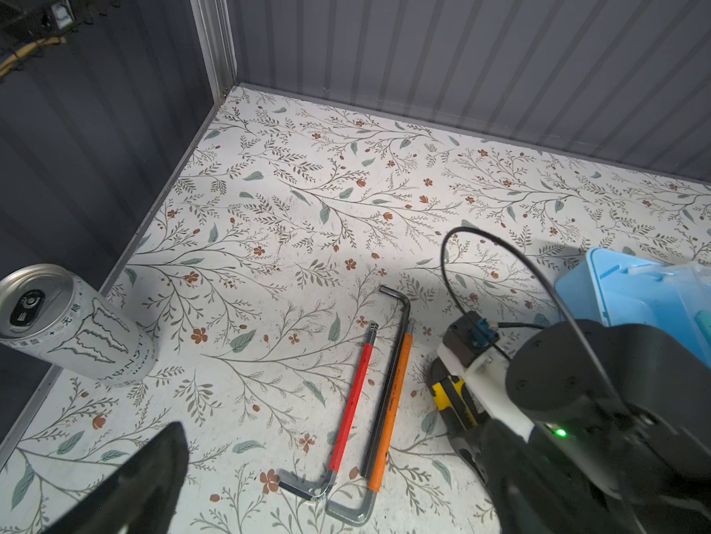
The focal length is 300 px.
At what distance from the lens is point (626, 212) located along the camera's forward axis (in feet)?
1.84

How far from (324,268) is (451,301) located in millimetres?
176

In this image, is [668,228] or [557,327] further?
[668,228]

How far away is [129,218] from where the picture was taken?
419 millimetres

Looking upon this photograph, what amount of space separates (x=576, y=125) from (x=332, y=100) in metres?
0.48

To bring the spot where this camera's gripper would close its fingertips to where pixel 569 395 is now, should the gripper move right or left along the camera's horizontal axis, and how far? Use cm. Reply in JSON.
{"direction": "right", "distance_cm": 10.5}

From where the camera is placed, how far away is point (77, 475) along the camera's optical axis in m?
0.26

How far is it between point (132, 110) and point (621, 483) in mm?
574

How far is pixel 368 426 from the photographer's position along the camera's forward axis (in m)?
0.32

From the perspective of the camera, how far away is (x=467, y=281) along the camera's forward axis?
1.432 feet

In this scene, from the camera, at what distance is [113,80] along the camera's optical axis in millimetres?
353

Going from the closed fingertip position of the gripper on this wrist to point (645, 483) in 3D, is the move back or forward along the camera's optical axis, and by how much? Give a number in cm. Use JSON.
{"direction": "forward", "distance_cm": 4.9}

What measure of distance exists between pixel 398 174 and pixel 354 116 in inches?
6.20

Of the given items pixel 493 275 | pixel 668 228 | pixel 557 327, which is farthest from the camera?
pixel 668 228

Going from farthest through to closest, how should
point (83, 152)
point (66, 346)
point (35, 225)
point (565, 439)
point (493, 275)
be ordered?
point (493, 275)
point (83, 152)
point (35, 225)
point (66, 346)
point (565, 439)

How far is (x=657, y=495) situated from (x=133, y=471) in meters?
0.21

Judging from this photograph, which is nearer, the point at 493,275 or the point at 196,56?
the point at 493,275

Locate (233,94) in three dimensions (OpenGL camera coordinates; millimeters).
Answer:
(-237, 312, -563)

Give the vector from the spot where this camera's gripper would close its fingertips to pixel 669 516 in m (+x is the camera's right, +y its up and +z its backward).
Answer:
(0.156, -0.059, -0.059)

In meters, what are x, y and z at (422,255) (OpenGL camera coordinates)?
(0.096, 0.015, -0.447)

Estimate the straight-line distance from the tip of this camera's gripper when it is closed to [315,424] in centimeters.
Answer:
24.6

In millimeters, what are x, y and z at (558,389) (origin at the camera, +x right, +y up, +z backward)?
(97, -55, -152)

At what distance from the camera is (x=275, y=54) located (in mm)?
572

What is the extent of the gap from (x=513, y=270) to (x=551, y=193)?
0.20 m

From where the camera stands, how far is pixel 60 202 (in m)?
0.31

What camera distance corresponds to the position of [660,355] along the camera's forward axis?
134 mm

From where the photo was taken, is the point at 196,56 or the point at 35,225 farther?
the point at 196,56
